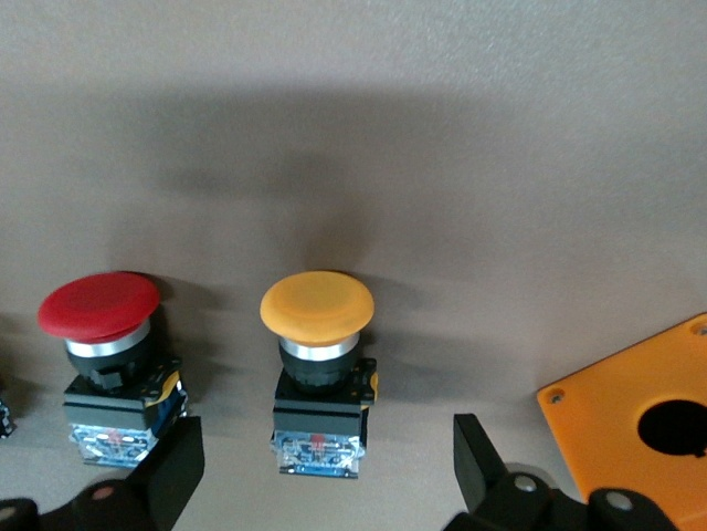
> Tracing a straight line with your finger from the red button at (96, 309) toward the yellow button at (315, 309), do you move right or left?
right
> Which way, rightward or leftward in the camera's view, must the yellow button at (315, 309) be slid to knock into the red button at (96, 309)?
leftward
